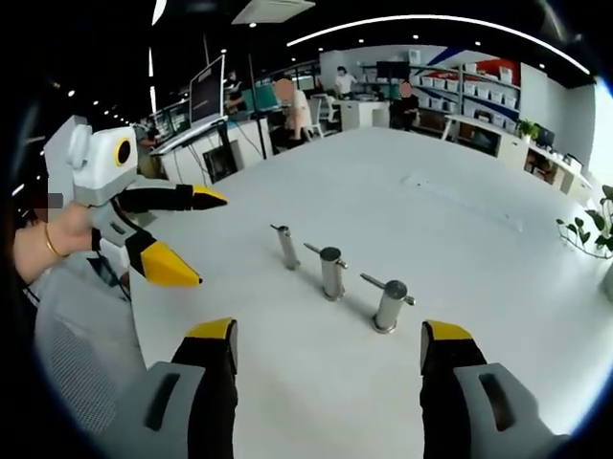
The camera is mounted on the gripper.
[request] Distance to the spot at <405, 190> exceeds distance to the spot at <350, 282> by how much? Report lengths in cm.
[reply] 15.9 cm.
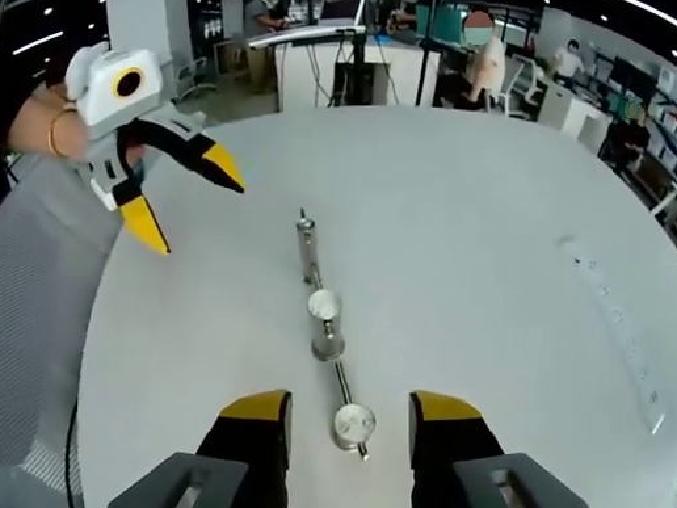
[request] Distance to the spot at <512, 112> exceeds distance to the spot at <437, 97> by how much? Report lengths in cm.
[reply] 45.6 cm.
